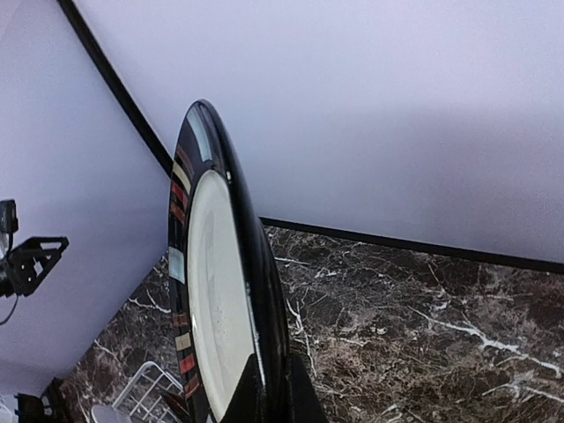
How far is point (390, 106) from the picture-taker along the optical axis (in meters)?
0.39

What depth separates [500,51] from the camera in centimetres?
24.4

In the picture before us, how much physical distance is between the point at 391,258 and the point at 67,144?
80.2cm

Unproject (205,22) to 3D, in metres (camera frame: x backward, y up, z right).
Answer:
(-0.439, 0.325, -0.117)

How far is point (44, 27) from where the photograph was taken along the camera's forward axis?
521 mm

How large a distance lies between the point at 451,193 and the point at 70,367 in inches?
40.29

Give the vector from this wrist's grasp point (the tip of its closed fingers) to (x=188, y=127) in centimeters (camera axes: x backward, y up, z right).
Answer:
(-7.4, 10.2, -5.1)

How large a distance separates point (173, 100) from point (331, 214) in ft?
1.48

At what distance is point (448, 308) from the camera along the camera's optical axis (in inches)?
16.05

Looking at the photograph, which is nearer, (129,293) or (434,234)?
(434,234)

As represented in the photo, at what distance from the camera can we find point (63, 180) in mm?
641

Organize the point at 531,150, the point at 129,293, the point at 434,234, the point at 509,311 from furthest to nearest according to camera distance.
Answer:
the point at 129,293 → the point at 434,234 → the point at 509,311 → the point at 531,150

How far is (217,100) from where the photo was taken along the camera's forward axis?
572 mm

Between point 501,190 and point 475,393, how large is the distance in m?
0.29

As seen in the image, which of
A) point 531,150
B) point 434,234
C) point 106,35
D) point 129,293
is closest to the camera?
point 531,150

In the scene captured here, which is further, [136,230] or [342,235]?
[136,230]

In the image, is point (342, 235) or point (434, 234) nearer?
point (434, 234)

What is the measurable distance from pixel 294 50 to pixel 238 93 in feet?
0.53

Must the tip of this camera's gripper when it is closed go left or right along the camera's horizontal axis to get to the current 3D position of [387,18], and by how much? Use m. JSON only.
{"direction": "right", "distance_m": 0.137}

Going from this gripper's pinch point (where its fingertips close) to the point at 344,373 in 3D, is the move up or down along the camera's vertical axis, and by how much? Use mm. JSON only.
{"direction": "down", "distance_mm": 195}

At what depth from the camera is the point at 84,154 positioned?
67.8cm

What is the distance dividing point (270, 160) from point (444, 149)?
1.155ft

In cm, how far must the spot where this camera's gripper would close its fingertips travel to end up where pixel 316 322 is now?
43.2

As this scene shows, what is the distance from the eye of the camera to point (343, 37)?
0.35 m

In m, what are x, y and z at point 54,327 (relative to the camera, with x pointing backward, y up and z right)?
(-0.626, -0.312, -0.595)

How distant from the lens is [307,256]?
62.0cm

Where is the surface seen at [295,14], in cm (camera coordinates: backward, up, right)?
(-35.7, 27.3, 3.0)
